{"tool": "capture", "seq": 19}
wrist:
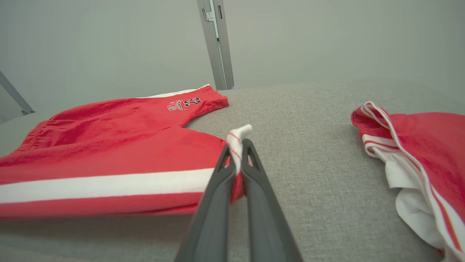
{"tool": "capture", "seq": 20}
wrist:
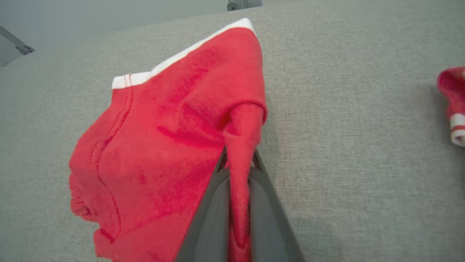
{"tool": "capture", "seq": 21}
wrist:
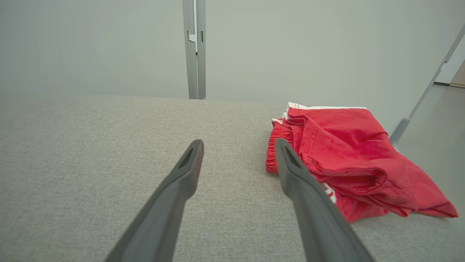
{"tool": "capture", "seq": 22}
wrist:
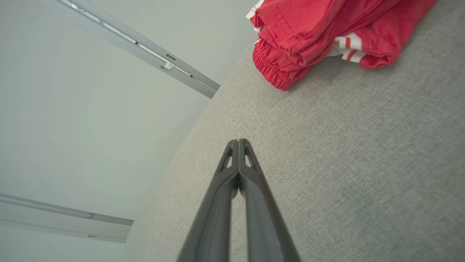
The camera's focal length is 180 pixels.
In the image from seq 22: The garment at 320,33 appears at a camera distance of 0.142 m.
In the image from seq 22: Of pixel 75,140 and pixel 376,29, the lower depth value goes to pixel 376,29.
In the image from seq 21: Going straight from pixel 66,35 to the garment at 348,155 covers 0.891 m.
